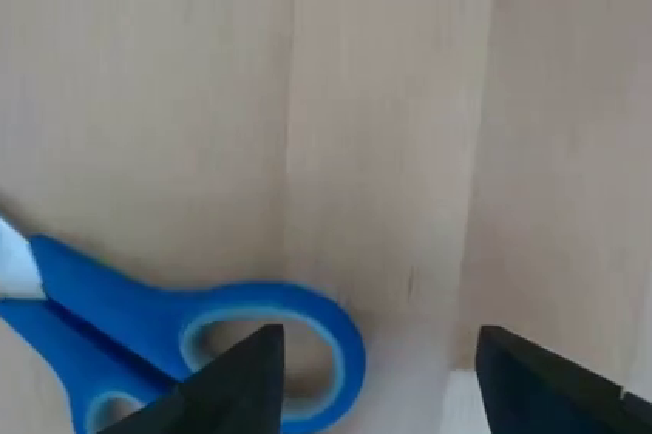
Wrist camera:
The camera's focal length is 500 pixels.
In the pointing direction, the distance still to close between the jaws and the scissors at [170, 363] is 2.1 centimetres.
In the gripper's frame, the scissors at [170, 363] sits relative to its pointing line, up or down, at 1.3 centimetres down.
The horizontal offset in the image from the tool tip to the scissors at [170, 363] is 5.3 centimetres to the left.
